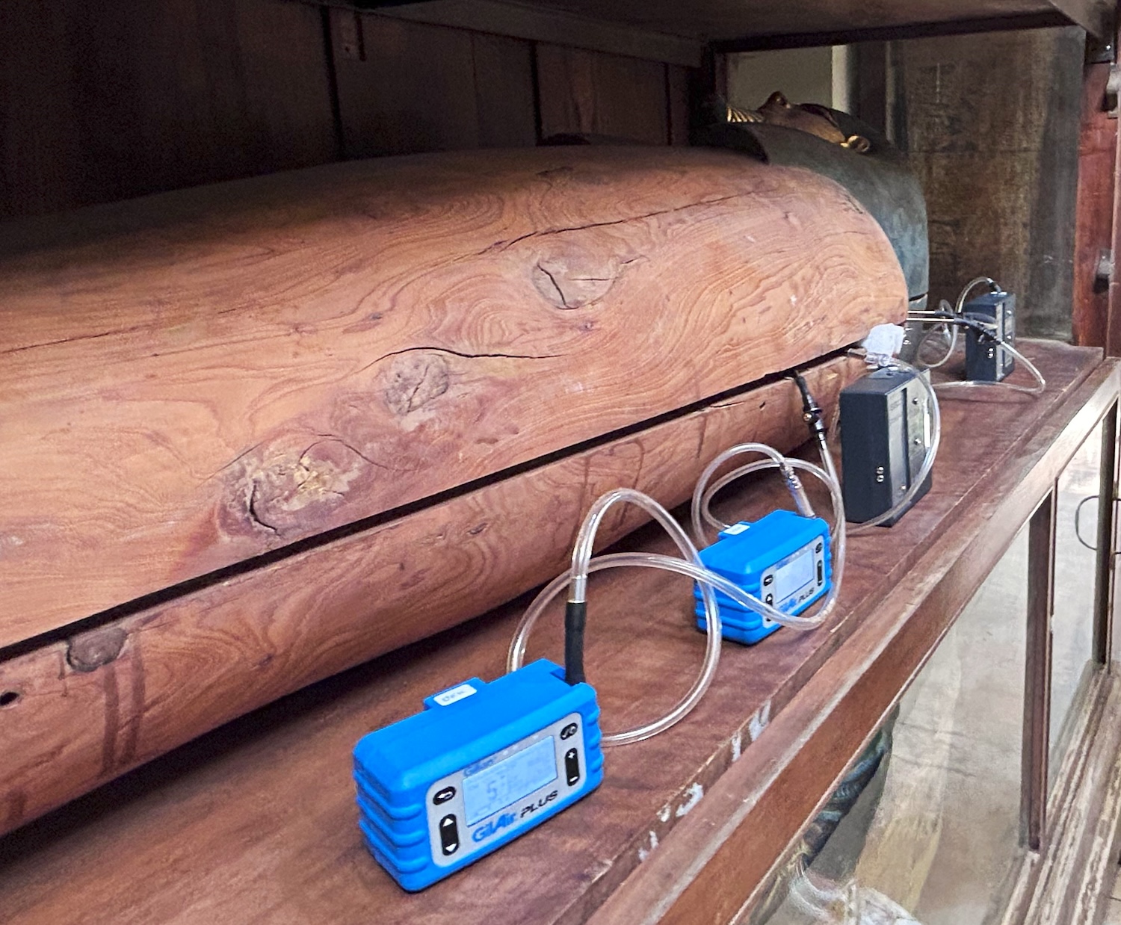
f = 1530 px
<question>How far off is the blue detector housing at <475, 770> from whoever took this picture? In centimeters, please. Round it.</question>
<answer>The blue detector housing at <475, 770> sits about 63 cm away.</answer>
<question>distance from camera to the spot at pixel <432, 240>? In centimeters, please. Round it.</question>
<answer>Maybe 78 cm.</answer>
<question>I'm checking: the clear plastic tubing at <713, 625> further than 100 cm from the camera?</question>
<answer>no</answer>
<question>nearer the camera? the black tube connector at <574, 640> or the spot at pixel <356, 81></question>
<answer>It looks like the black tube connector at <574, 640> is nearer.</answer>
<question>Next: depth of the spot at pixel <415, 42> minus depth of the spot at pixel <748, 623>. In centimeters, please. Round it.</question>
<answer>Roughly 29 cm farther from the camera.</answer>
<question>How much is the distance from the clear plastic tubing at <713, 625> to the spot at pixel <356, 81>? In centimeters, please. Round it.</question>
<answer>I get 47 cm.</answer>
